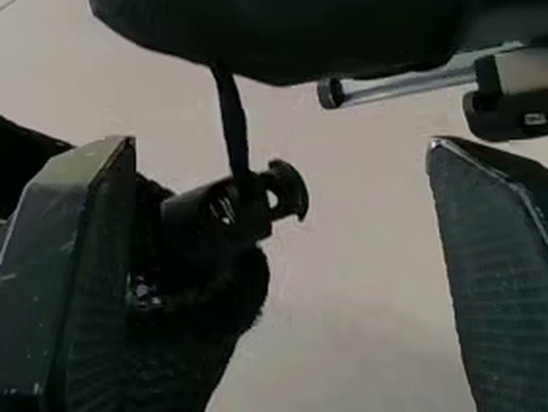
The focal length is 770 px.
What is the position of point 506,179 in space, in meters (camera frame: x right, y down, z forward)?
(0.027, -0.003, 0.095)

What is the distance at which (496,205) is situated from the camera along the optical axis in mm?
96

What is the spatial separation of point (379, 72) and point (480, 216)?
0.024 m

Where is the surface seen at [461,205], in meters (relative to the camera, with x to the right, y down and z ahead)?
(0.026, 0.000, 0.112)

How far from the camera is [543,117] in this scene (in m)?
0.117

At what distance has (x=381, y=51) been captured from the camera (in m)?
0.090

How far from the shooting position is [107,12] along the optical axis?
0.083m

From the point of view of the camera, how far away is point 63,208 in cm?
7.9

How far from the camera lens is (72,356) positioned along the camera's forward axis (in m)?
0.065

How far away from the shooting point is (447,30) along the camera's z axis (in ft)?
0.291

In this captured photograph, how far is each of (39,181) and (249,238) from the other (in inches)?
1.60

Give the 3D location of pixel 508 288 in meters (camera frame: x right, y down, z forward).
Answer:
(0.025, 0.008, 0.086)

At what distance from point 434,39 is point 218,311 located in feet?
0.188

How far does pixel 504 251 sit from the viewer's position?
8.9 cm

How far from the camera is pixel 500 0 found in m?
0.094
